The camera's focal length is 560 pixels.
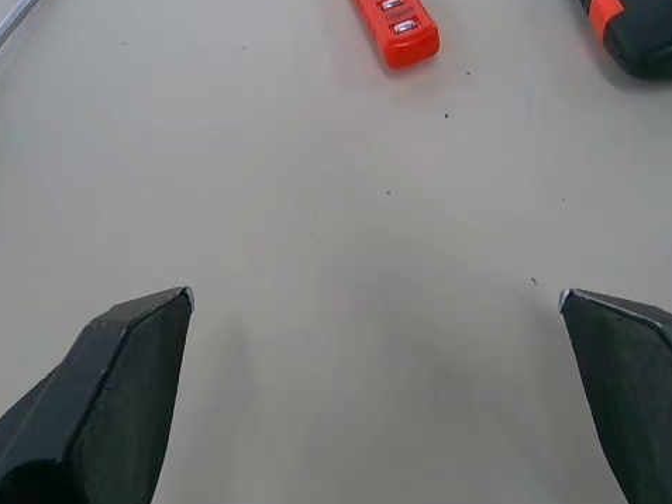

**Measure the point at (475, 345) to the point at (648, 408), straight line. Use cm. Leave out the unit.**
3.9

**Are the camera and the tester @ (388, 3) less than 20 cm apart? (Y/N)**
Y.

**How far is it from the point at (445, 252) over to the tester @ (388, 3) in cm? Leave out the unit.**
8.3

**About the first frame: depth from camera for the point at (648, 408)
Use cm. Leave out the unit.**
7.4

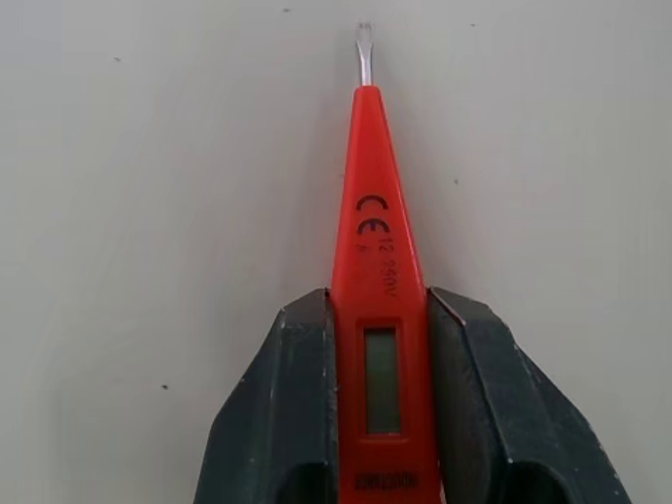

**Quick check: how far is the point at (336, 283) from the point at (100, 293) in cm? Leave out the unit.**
4.4

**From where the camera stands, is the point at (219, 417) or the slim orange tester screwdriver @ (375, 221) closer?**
point at (219, 417)

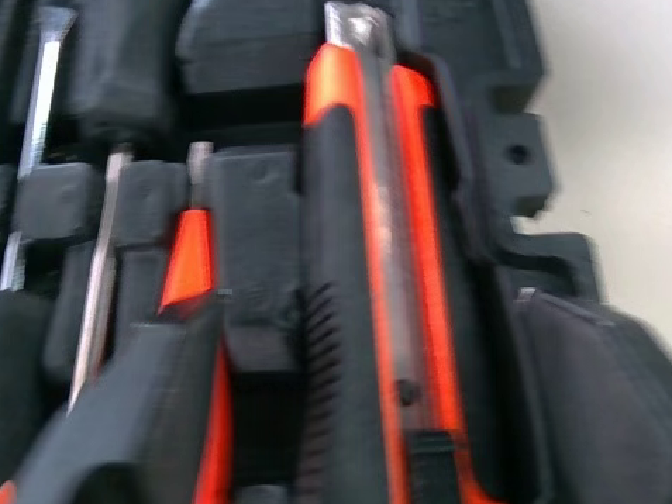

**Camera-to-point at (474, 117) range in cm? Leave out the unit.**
11.5

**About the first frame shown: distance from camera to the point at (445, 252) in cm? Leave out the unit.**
12.4

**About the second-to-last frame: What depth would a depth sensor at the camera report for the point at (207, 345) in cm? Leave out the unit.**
9.9

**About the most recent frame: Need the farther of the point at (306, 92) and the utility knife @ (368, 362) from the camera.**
point at (306, 92)

